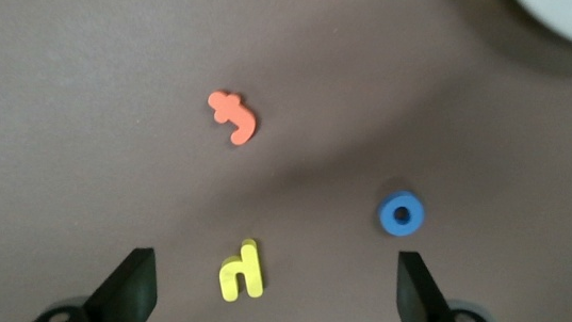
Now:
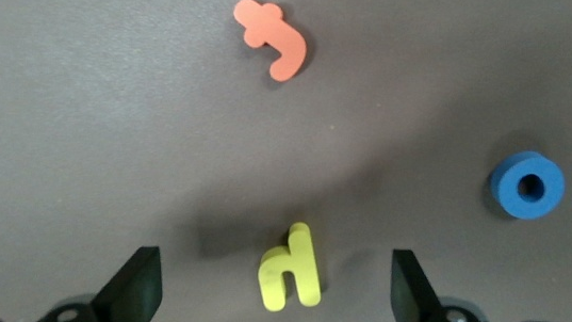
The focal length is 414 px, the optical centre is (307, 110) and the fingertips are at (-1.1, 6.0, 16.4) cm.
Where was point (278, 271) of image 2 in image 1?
[233, 272]
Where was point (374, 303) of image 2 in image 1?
[300, 295]
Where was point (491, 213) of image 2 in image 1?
[377, 232]
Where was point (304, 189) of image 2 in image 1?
[252, 215]
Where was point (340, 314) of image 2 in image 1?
[276, 302]
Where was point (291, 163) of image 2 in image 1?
[244, 197]
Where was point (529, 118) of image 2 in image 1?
[402, 169]
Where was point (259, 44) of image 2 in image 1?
[224, 120]
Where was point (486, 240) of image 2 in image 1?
[375, 250]
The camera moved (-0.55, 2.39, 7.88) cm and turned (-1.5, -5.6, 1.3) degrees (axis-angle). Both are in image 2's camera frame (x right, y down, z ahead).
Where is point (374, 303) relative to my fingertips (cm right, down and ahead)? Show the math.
Same point in image 1: (300, 295)
Lens distortion: small
With the camera's turn undone = (300, 295) rotated by (1.5, 5.6, -1.3) degrees = (344, 282)
Shift in x = 344 - 374 = -30 px
Pixels from centre = 344 - 307 = 37 px
Depth = (focal length × move right - pixels from centre × move ahead) / shift = (414 × (-0.55) - 37 × 7.88) / (-30) = (-227.7 - 291.56) / (-30) = -519.26 / (-30) = 17.3 cm
Right of the camera = (x - centre x) × depth / focal length = (374 - 307) × 17.3 / 414 = 2.8 cm
Down from the camera = (y - centre y) × depth / focal length = (303 - 110) × 17.3 / 414 = 8.1 cm
From the fingertips = (right, down, depth) - fingertips = (2.8, 8.1, 17.3) - (-1.1, 6.0, 16.4) = (3.9, 2.1, 0.9) cm
Would the fingertips close on that exact spot? no
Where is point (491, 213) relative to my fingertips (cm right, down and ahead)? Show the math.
Same point in image 1: (377, 232)
Lens distortion: small
With the camera's turn undone = (377, 232) rotated by (1.5, 5.6, -1.3) degrees = (421, 221)
Shift in x = 421 - 491 = -70 px
Pixels from centre = 421 - 307 = 114 px
Depth = (focal length × move right - pixels from centre × move ahead) / shift = (414 × (-0.55) - 114 × 7.88) / (-70) = (-227.7 - 898.32) / (-70) = -1126.02 / (-70) = 16.1 cm
Right of the camera = (x - centre x) × depth / focal length = (491 - 307) × 16.1 / 414 = 7.2 cm
Down from the camera = (y - centre y) × depth / focal length = (213 - 110) × 16.1 / 414 = 4.0 cm
From the fingertips = (right, down, depth) - fingertips = (7.2, 4.0, 16.1) - (-1.1, 6.0, 16.4) = (8.3, -2.0, -0.3) cm
Would the fingertips close on that exact spot? no
